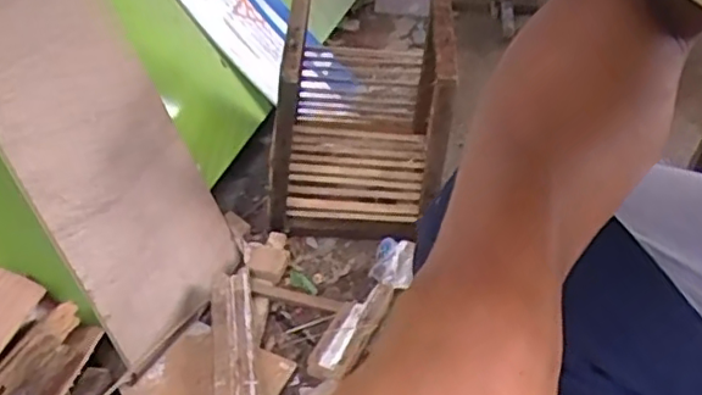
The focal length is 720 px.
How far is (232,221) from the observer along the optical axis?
4.193ft

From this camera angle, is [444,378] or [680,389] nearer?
[444,378]

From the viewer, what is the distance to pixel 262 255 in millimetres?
1249

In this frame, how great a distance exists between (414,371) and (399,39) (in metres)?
2.165

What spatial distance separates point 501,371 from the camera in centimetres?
20.9

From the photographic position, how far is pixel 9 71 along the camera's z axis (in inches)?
32.34

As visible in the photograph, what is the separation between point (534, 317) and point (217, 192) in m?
1.170

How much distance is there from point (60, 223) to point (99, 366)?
0.662 feet

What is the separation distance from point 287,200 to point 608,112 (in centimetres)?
104.3

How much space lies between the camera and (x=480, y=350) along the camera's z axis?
0.697 ft

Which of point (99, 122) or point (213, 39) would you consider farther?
point (213, 39)

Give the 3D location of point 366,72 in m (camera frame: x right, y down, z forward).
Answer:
(0.032, -0.266, 1.529)

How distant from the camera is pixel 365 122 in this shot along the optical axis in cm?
156.0

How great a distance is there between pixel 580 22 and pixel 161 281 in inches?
33.80

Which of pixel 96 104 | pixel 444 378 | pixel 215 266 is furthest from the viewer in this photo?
pixel 215 266

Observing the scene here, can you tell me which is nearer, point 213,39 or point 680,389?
point 680,389

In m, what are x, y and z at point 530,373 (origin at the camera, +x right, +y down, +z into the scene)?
(0.051, 0.050, 0.210)

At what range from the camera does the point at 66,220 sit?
0.915 metres

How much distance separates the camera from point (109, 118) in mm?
1022

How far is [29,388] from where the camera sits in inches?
33.17

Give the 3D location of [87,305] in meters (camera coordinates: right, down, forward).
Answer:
(-0.347, 0.142, 0.942)

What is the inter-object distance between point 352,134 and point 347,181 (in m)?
0.155

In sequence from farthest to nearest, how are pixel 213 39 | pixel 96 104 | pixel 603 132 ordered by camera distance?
pixel 213 39, pixel 96 104, pixel 603 132
